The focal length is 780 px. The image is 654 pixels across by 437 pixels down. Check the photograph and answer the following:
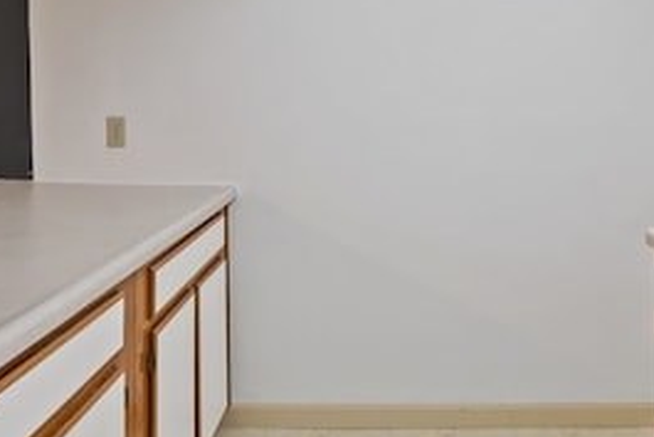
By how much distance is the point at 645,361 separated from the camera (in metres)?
2.89

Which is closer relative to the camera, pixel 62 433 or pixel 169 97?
pixel 62 433

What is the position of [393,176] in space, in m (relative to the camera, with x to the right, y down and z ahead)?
(0.25, -0.16, 2.85)

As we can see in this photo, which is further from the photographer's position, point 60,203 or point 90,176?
point 90,176

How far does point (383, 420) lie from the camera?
295 centimetres

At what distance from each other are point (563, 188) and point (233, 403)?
1443 millimetres

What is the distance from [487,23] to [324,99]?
65cm

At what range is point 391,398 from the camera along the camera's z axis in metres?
2.96

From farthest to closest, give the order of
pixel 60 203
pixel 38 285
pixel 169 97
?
pixel 169 97, pixel 60 203, pixel 38 285

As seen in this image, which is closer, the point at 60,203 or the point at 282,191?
the point at 60,203

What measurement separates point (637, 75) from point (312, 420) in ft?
5.67

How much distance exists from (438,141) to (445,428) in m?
1.03

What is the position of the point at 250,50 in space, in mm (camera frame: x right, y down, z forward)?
(-275, -615, 2819)

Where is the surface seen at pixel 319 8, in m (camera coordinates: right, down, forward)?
(-0.02, -0.76, 2.78)

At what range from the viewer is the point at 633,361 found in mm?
2897

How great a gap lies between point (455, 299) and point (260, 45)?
46.0 inches

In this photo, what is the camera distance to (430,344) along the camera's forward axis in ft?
9.61

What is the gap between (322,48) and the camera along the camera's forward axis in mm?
2798

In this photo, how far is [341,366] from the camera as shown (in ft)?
9.75

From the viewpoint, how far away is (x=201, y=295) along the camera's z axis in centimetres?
247

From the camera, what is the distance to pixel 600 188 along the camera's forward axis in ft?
9.22

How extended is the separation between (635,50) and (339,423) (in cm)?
173

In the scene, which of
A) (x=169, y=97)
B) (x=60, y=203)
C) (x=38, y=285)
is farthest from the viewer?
(x=169, y=97)
